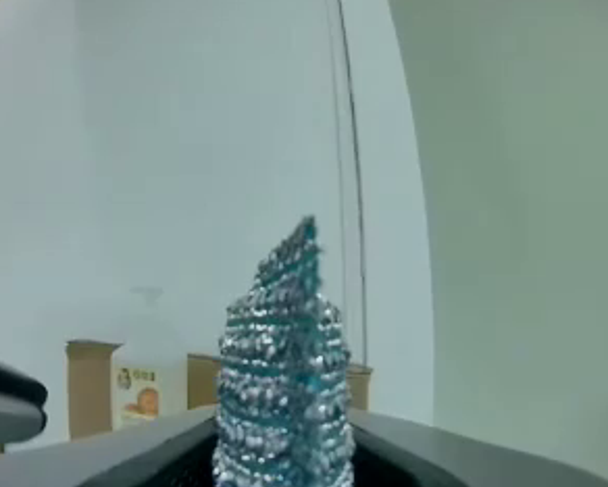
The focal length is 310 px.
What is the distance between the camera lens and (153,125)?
0.629 meters

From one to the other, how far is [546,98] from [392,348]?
72.7 cm

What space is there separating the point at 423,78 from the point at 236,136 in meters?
0.498

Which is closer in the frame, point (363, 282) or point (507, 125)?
point (363, 282)

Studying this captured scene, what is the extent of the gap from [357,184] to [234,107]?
30.1cm

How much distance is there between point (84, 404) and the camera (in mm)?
511

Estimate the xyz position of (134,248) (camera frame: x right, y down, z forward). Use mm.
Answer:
(-335, 9, 571)

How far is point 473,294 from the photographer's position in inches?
23.69

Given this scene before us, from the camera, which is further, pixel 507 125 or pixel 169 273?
pixel 507 125

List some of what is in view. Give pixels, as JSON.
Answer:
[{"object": "scrubber", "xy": [282, 413]}]

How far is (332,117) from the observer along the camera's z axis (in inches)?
21.25

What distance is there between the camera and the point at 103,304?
560 millimetres

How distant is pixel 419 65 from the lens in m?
0.727

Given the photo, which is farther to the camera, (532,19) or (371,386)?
(532,19)

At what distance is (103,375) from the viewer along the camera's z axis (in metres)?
0.508

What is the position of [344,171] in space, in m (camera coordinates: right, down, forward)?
(0.067, -0.117, 0.505)

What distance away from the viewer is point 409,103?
0.484 metres

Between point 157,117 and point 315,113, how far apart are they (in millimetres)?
359
